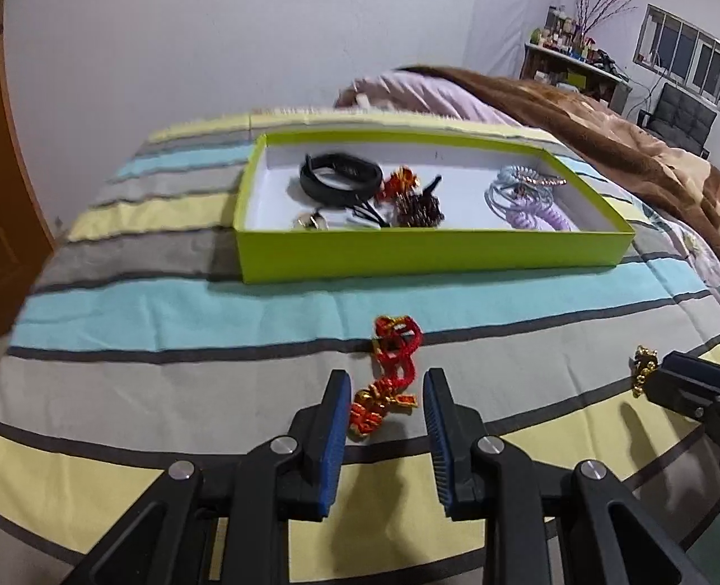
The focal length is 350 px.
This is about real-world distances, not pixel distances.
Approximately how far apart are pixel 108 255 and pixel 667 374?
33.9 cm

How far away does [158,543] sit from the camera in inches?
1.75

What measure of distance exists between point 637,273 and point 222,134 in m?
0.440

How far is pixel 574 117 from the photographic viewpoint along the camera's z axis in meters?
0.651

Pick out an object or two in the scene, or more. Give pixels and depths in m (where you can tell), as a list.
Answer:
- lime green tray (435,250): 0.182 m
- black band (337,177)
- striped cover (167,309): 0.164 m
- brown blanket (671,186): 0.510 m

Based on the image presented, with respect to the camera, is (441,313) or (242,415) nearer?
(242,415)

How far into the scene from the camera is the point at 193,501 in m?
0.059

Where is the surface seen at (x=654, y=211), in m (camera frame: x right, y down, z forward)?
(0.467, -0.131, 0.390)

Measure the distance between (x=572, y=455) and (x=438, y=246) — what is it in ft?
0.415

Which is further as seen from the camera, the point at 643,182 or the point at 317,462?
the point at 643,182

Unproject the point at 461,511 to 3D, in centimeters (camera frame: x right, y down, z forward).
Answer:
(2.2, 5.0, 6.4)

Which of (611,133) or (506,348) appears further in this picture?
(611,133)

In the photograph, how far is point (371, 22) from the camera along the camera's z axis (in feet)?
3.678

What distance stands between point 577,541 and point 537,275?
183mm

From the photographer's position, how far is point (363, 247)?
0.569 ft

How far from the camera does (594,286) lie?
20.2 cm

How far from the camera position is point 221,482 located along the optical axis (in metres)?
0.070

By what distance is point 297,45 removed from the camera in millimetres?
1041
